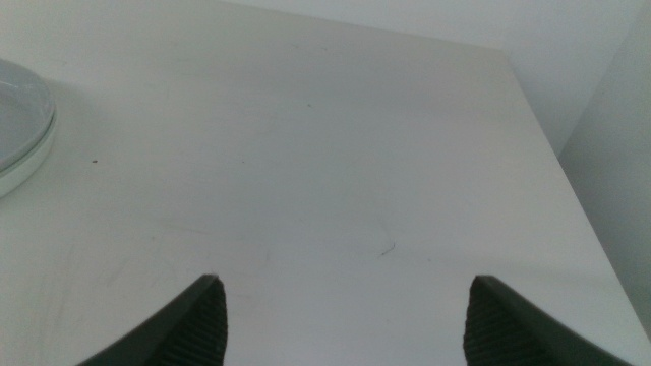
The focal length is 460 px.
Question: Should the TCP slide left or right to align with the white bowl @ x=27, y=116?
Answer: That's left.

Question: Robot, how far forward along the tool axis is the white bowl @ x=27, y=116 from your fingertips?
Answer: Still 0.248 m.

